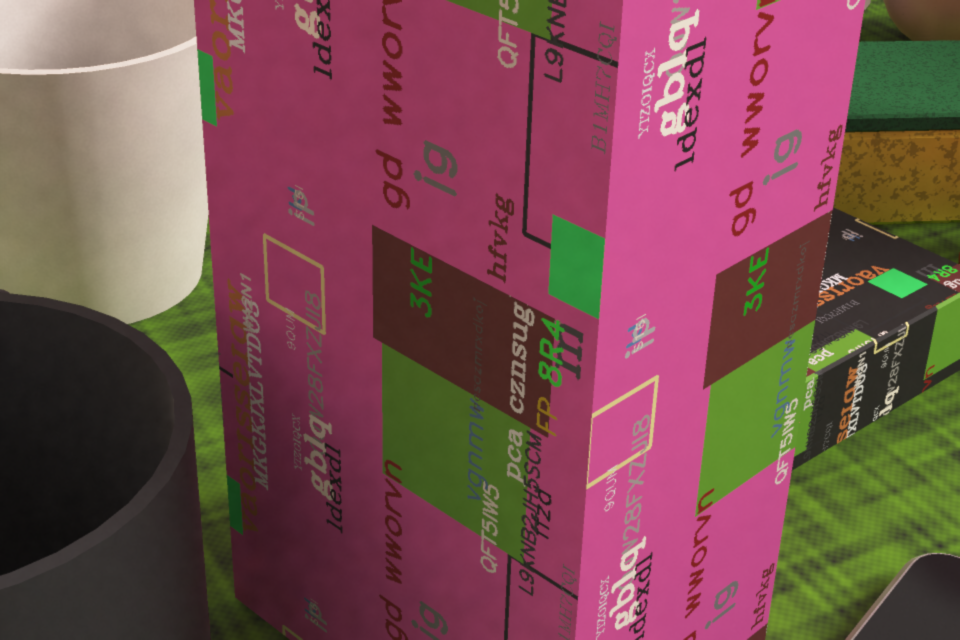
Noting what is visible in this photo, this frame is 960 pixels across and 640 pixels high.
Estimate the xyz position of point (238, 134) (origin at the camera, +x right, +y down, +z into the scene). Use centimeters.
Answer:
(-4.4, -3.4, 29.5)

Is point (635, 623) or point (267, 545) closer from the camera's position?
point (635, 623)

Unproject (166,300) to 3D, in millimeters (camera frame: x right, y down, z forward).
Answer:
(-90, -6, 466)

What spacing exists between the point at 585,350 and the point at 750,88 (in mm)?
48

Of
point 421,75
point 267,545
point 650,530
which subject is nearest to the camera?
point 421,75

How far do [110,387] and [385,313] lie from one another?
60 millimetres

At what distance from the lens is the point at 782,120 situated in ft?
0.858

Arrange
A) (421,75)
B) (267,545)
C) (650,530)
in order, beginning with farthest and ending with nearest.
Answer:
1. (267,545)
2. (650,530)
3. (421,75)

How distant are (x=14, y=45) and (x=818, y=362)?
0.824 feet

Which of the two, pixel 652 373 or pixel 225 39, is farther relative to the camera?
pixel 225 39

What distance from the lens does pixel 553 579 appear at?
0.908 feet

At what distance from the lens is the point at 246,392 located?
1.072 ft

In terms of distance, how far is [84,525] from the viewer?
0.331m

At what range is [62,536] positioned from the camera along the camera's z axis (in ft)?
1.099

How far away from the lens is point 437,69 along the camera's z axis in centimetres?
25.0

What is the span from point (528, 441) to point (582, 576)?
2.5 centimetres

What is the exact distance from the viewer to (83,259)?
442 millimetres

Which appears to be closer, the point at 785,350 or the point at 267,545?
the point at 785,350

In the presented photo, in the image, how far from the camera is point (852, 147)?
0.507 metres

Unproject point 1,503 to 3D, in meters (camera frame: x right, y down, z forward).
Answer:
(-0.098, 0.037, 0.332)

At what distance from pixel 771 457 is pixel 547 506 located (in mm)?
57

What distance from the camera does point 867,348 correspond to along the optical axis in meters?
0.409

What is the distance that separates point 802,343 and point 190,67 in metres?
0.198
